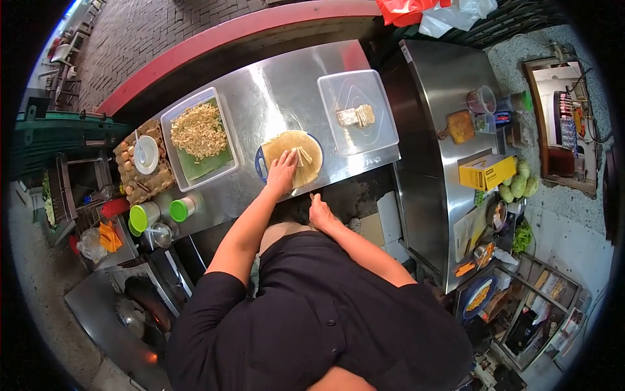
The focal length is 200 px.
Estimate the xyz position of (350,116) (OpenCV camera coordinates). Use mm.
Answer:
(141, -301, 723)

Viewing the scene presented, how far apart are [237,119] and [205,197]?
357mm

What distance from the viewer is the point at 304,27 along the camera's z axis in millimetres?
766

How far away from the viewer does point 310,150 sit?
76.0 cm

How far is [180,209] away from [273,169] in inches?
16.09

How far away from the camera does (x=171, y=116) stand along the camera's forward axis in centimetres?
67.4

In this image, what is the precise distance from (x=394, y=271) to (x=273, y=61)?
0.854 m

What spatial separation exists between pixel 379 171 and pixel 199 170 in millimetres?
1319

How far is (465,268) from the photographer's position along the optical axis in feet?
3.110

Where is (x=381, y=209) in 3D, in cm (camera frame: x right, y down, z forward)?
(58.7, 12.8, 168.1)

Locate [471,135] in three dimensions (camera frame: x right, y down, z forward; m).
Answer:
(0.836, -0.315, 0.785)

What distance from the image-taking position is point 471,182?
756 millimetres

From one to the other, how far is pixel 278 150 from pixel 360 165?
33.9 centimetres

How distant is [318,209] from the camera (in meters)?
0.687

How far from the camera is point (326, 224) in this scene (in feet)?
2.076

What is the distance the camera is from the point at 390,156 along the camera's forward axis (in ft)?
2.681

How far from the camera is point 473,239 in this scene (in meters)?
0.909

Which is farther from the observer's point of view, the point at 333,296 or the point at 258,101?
the point at 258,101

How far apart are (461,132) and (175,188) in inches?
54.99
